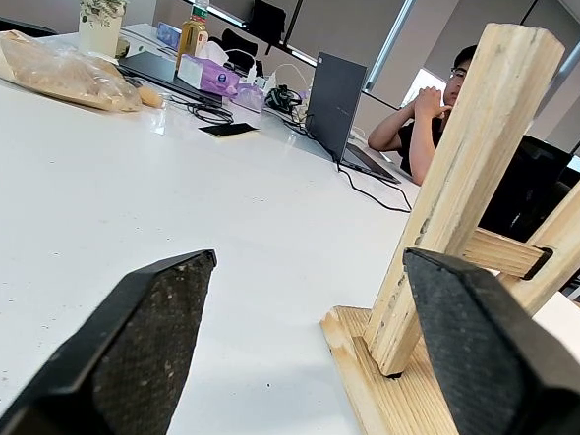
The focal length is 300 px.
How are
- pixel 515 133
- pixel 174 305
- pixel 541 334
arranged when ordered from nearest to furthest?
pixel 541 334 → pixel 174 305 → pixel 515 133

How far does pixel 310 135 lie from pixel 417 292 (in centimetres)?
92.7

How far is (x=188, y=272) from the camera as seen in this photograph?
8.3 centimetres

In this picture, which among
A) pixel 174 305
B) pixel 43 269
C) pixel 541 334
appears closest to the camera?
pixel 541 334

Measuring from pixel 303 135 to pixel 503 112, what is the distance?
2.820 ft

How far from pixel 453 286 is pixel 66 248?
25.9 centimetres

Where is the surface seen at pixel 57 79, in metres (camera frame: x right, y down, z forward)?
(-0.320, -0.190, 0.435)

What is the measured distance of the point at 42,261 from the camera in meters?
0.209

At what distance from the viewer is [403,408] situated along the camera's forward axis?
17.8 centimetres

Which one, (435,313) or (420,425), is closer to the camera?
(435,313)

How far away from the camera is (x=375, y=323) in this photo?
206 mm

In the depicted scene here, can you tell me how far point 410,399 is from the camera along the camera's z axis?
187 millimetres

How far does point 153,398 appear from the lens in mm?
63

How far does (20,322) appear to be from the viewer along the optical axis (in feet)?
0.554

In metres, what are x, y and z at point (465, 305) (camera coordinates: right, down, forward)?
(0.038, 0.019, 0.063)

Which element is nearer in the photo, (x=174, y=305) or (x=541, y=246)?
(x=174, y=305)

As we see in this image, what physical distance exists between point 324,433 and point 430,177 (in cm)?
16.9

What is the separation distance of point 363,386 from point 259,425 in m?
0.070

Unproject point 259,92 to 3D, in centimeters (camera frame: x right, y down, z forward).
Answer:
(-9.1, -37.1, 92.4)

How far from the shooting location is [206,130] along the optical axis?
1.971 ft

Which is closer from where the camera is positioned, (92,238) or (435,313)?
(435,313)

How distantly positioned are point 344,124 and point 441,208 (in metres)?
0.661

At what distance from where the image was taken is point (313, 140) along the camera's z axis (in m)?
0.950
